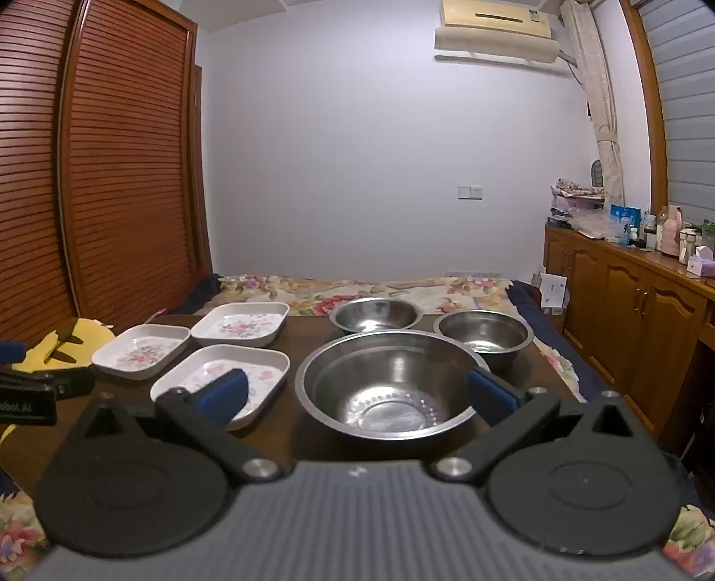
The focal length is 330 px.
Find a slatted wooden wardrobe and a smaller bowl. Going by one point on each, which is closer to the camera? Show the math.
Slatted wooden wardrobe: pixel (100, 188), depth ≈ 79.2 cm
Smaller bowl: pixel (363, 315), depth ≈ 50.6 cm
Comparison: 50.6 < 79.2
Closer to the camera: smaller bowl
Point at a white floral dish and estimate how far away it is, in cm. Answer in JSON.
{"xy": [142, 350], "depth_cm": 41.9}
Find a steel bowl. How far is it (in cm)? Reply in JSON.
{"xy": [378, 384], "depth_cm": 34.2}
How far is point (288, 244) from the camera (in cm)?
230.7
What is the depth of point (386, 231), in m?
2.21
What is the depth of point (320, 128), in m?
2.04
